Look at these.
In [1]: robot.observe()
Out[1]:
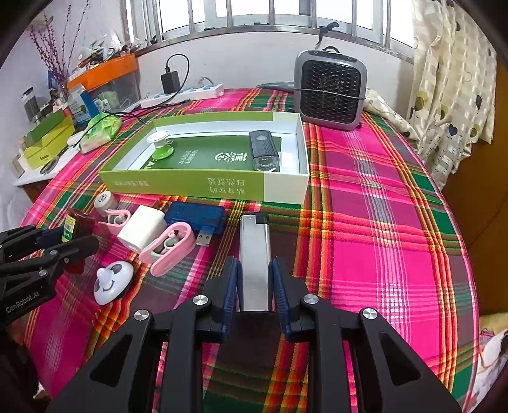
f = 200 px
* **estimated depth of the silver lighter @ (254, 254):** 128 millimetres
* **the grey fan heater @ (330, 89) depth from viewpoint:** 236 millimetres
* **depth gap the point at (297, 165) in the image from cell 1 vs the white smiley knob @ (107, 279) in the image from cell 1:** 107 millimetres
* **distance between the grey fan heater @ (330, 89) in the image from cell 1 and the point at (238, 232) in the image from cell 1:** 253 millimetres
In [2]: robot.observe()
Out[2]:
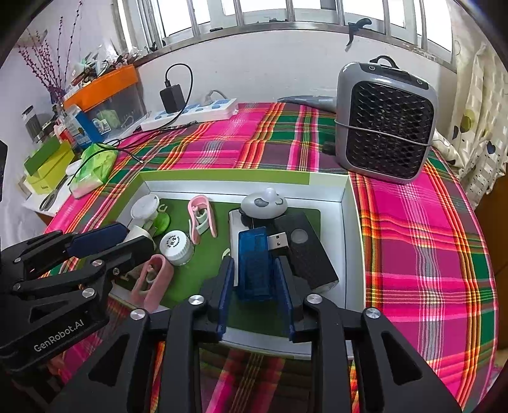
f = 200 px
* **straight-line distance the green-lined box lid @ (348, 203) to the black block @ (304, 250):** 64 millimetres
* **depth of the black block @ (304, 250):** 131 millimetres
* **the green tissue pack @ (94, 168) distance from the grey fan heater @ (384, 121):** 441 millimetres
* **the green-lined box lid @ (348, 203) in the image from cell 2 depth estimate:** 156 millimetres
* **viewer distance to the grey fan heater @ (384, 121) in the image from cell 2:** 143 millimetres
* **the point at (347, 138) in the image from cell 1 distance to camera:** 269 millimetres
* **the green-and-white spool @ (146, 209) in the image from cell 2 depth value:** 167 millimetres
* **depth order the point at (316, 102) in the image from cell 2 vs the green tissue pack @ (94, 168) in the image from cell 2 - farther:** The point at (316, 102) in the image from cell 2
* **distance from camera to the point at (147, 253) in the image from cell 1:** 135 millimetres
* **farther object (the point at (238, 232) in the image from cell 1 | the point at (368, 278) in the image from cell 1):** The point at (238, 232) in the image from cell 1
